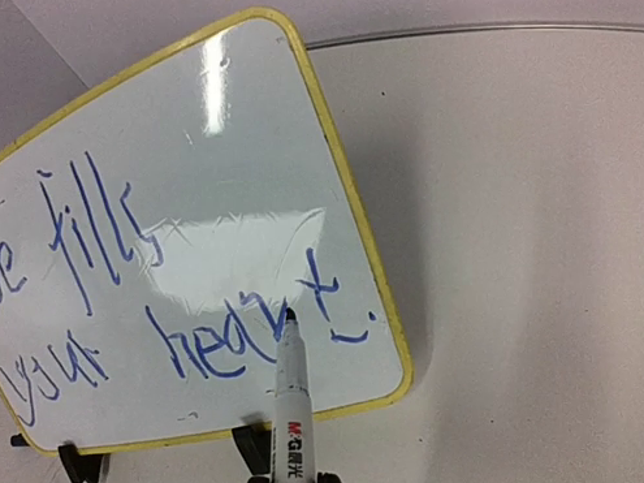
- What's the range from the camera to the surface at (392, 156)? Roughly is fine.
- I'd say 355 mm.
- Tell me how far it is between the surface at (392, 156) and the surface at (108, 400). Roughly is fine.
- I get 276 mm.
- Now determine: the surface at (245, 69) or the surface at (8, 194), which is farther from the camera?
- Farther: the surface at (8, 194)
- Which lies at a shorter distance from the camera: the surface at (535, 449) or the surface at (108, 400)?
- It looks like the surface at (535, 449) is nearer.
- For this image, determine the depth of the surface at (563, 332). Roughly is fine.
- Its depth is about 228 mm.
- Please verify whether the lens is less than 100 mm from the surface at (143, 151). Return a boolean.
- false
